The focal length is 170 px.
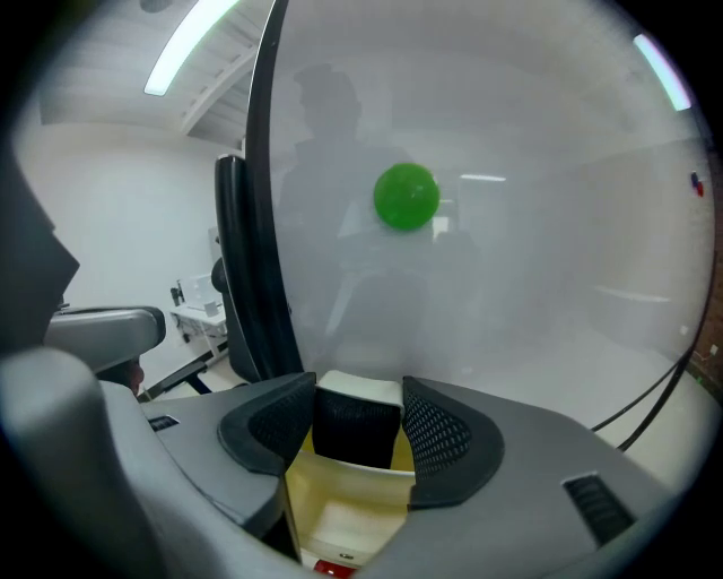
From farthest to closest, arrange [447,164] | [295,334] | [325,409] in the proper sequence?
1. [295,334]
2. [325,409]
3. [447,164]

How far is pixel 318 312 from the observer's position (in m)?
0.103

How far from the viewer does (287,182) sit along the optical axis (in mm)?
82

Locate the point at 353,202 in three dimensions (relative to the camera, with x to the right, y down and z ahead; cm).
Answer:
(-0.5, -4.1, 7.8)

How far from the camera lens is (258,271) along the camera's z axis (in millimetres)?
100

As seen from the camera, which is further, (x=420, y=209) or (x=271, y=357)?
(x=271, y=357)

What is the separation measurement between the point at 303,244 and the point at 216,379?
238.3 cm

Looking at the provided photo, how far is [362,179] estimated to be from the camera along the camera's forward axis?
73 millimetres

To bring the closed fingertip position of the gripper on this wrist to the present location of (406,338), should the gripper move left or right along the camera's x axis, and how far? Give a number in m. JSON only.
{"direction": "right", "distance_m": 0.032}

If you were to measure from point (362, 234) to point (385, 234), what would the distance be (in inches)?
0.46

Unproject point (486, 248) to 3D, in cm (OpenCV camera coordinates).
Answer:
(6.1, -2.0, 7.3)

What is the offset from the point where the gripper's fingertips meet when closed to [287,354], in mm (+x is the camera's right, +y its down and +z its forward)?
(-50, -3, 13)

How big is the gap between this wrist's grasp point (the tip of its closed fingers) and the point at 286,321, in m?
0.054

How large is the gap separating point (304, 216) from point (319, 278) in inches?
1.38

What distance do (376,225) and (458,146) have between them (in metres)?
0.056

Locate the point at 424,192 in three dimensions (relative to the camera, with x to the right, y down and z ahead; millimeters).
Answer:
(26, -40, 64)

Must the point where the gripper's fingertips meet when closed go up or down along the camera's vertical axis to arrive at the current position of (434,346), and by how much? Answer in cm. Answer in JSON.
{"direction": "up", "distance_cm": 1.9}

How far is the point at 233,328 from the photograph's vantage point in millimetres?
743

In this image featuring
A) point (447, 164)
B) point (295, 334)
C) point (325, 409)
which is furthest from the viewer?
point (295, 334)

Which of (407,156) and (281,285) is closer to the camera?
(407,156)

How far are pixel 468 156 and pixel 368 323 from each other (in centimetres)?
10.1

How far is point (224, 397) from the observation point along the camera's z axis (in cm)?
6.3

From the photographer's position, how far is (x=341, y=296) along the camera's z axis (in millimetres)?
96

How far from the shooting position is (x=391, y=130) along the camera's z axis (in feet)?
0.207

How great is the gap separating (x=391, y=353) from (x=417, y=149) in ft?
0.362

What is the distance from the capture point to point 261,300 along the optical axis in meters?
0.105
